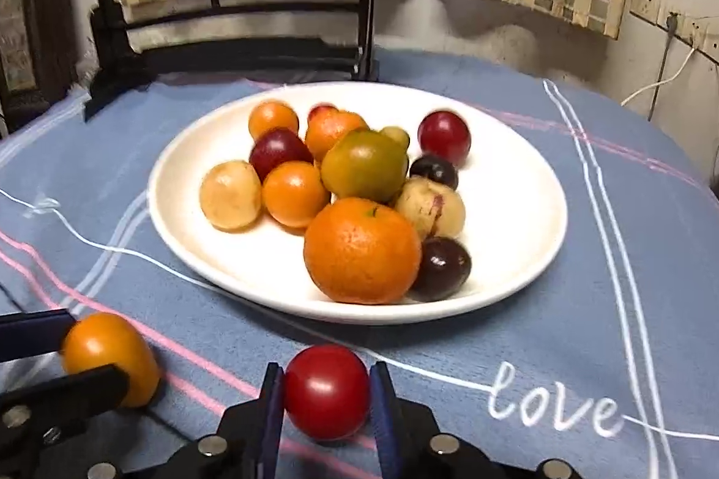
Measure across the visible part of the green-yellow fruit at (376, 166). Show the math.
True span ~ 4.0 cm
Opposite edges: (324, 160), (407, 170)
Span in the image = sqrt((407 - 324)**2 + (170 - 160)**2) = 84 px
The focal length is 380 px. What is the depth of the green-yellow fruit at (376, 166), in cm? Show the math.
Distance = focal length * true span / span in the image = 380 * 4.0 / 84 = 18.1 cm
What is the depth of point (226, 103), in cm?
35.0
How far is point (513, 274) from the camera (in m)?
0.16
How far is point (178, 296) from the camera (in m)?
0.18
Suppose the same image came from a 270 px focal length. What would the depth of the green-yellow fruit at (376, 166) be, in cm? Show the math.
Distance = focal length * true span / span in the image = 270 * 4.0 / 84 = 12.9 cm
